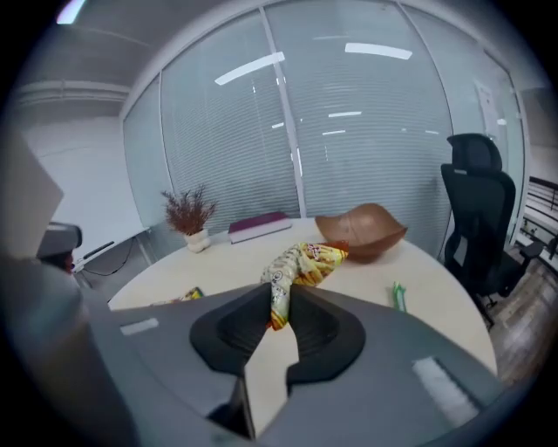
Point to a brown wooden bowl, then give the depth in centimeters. (362, 230), 37 centimetres
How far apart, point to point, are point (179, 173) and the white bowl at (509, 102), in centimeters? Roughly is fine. I'd need a view that shows the white bowl, and this one doesn't.
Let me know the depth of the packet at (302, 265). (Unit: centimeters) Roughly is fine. About 11 centimetres.
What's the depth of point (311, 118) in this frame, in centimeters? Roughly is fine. About 59 centimetres.
